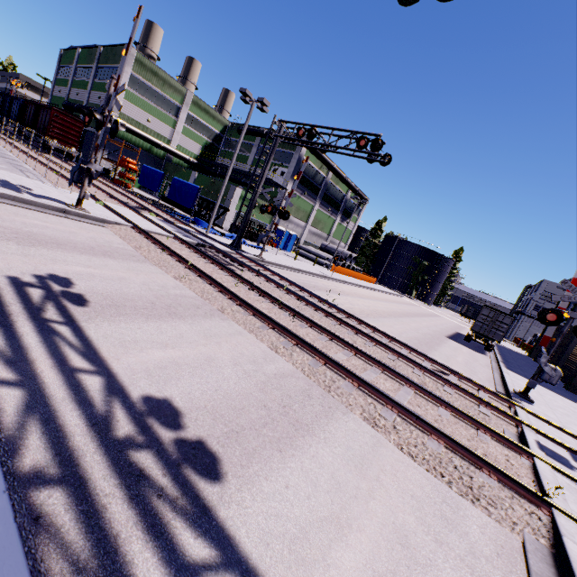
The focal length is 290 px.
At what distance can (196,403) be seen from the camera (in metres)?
4.08

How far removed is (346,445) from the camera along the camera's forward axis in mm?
4551

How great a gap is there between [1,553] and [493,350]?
34185mm

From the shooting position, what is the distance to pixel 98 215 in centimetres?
1221

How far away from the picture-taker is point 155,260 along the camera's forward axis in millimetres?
10023

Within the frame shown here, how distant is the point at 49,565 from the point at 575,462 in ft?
34.6

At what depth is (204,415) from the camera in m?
3.92

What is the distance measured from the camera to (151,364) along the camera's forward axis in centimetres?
450

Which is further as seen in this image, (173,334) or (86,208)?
(86,208)

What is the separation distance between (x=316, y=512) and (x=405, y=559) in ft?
3.39

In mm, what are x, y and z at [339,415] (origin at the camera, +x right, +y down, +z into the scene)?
(942, 2343, 5336)

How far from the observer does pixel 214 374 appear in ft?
16.2

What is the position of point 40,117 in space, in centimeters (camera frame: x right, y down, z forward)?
(-2836, -1951, 3294)

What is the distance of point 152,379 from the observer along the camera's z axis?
4.19 m

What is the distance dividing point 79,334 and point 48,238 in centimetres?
523

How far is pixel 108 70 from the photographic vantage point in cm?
3616

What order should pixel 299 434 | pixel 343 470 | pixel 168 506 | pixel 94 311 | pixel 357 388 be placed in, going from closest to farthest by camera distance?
pixel 168 506 < pixel 343 470 < pixel 299 434 < pixel 94 311 < pixel 357 388

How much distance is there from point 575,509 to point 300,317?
7.32 meters

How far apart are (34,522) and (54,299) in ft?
13.3

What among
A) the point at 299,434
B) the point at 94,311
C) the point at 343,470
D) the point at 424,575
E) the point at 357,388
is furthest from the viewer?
the point at 357,388

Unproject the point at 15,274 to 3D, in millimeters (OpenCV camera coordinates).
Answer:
(-5107, -262, 5402)

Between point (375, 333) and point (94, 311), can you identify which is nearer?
point (94, 311)

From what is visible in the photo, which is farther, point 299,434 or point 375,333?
point 375,333
